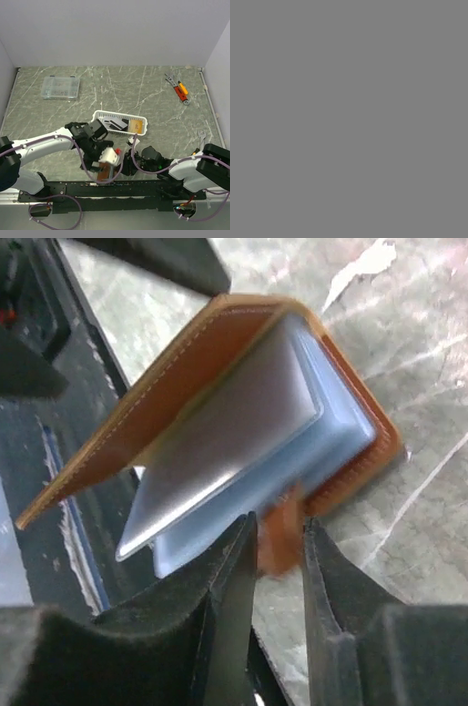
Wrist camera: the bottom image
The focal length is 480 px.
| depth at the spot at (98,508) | 270 millimeters |
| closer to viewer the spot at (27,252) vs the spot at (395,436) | The spot at (395,436) |
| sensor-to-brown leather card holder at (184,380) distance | 151 millimeters |
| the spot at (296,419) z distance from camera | 140 millimeters |
